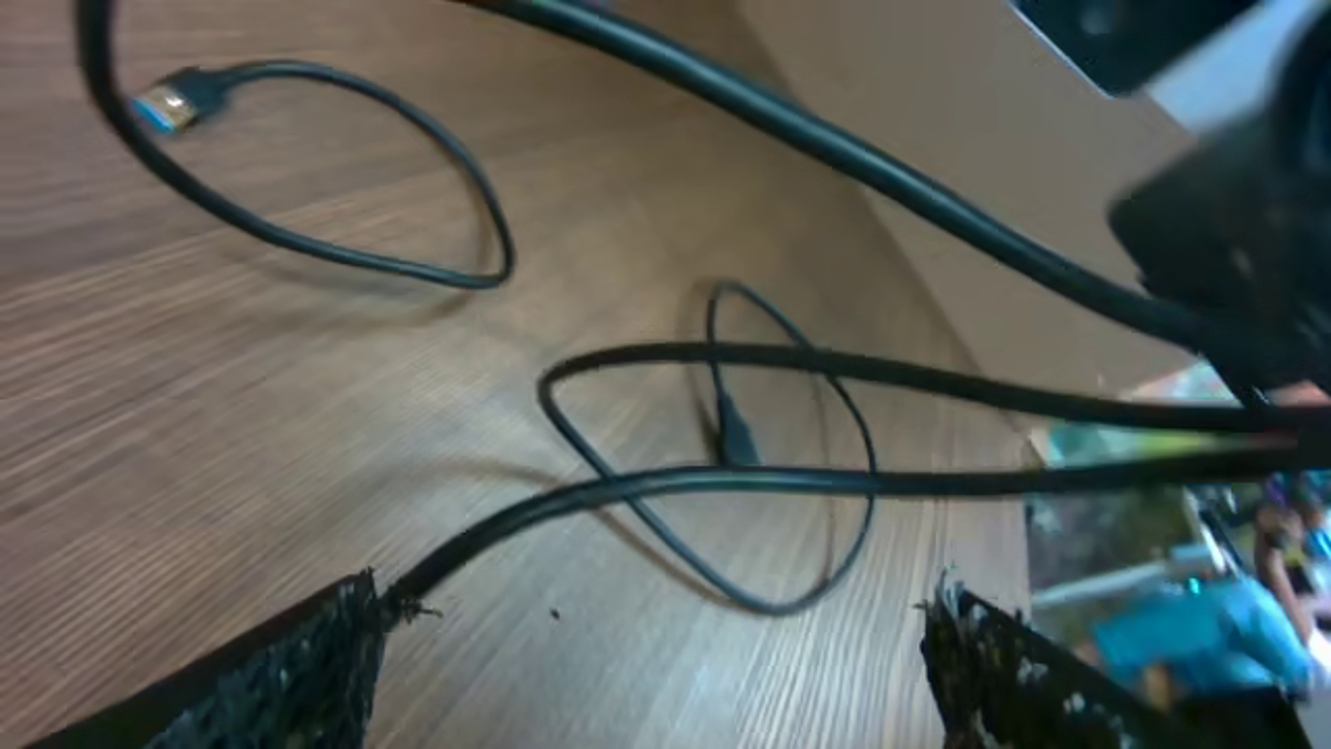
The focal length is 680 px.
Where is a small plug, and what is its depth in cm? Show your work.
Position in the image: (181, 100)
Endpoints: (168, 76), (193, 124)
Size in the image = sqrt((193 - 168)^2 + (124 - 76)^2) = 54 px
Actual size ≈ 1.9 cm
Distance from the camera = focal length * actual size / size in the image = 680 * 1.9 / 54 = 23.9 cm
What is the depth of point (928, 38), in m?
0.718
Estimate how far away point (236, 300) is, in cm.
21.6
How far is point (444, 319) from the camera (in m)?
0.274
